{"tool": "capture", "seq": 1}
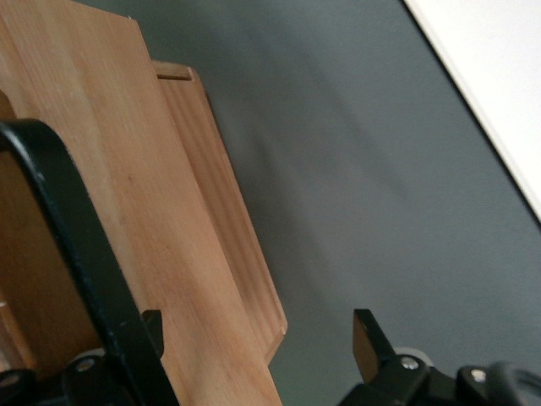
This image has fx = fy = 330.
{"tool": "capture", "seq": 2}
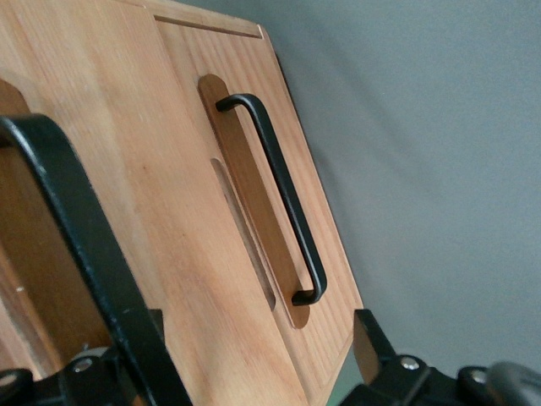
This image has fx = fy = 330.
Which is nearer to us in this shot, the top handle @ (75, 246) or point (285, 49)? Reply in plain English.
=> The nearer one is the top handle @ (75, 246).
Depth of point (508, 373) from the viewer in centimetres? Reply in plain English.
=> It's about 8.7 cm away.
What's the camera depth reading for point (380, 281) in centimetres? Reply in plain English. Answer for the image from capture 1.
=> The depth is 36.1 cm.
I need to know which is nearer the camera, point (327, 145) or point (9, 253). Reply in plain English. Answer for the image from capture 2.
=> The nearer one is point (9, 253).
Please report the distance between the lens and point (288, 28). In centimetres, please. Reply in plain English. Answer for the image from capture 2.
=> Estimated at 33.0 cm.
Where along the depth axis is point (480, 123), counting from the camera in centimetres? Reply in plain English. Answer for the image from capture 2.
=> Point (480, 123) sits about 27.7 cm away.
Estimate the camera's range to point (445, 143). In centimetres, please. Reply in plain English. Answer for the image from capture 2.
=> The depth is 29.5 cm.
